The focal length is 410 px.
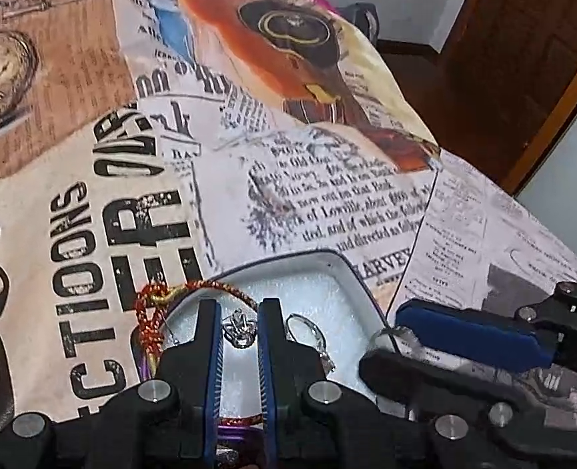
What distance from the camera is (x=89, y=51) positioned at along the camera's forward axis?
13.18 inches

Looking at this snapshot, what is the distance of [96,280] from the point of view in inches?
6.50

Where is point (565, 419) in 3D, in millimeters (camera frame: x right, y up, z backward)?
(166, -110, -182)

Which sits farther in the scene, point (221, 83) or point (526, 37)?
point (526, 37)

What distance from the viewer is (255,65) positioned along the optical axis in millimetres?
482

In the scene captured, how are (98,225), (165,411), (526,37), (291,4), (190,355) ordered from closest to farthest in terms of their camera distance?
(165,411) → (190,355) → (98,225) → (291,4) → (526,37)

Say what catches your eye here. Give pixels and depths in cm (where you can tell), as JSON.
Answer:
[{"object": "red cord bracelet", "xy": [151, 325]}, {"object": "tin", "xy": [345, 270], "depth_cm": 18.0}, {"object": "small silver charm", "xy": [240, 330]}]

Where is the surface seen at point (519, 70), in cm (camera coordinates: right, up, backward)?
(110.5, 73.7, -159.4)

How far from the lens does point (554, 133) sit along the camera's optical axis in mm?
991

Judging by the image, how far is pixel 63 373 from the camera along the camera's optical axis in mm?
140

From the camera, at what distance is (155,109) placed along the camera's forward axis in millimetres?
301

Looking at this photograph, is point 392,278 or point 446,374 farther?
point 392,278

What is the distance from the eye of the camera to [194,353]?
95mm

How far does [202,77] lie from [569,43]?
1.757m

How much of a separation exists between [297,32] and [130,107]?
34.4 centimetres

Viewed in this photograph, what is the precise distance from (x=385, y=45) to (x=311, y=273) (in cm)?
201.1

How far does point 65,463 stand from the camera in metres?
0.062

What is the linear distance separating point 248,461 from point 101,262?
0.108m
